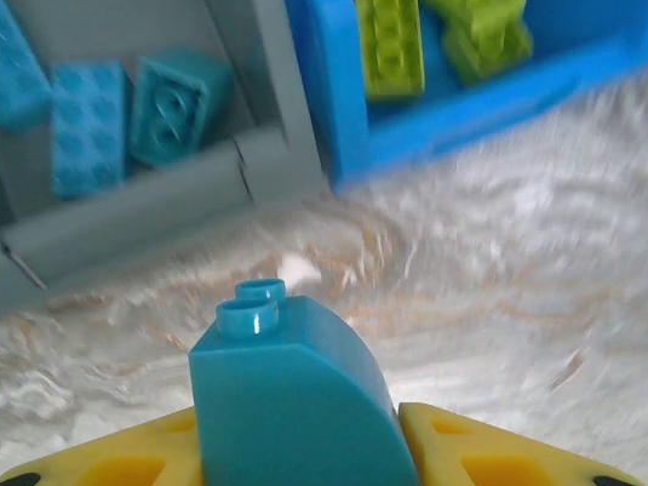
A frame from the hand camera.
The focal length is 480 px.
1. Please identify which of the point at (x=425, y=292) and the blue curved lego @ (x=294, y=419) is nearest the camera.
The blue curved lego @ (x=294, y=419) is in front.
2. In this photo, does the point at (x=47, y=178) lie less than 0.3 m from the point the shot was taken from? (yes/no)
yes
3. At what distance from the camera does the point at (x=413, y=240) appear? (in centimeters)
24.8 cm from the camera.
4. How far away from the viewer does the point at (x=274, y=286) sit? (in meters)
The point at (x=274, y=286) sits about 0.090 m away.
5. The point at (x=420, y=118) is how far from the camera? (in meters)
0.197 m, roughly.
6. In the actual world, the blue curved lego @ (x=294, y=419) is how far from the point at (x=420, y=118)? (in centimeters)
Estimated: 15.6 cm.
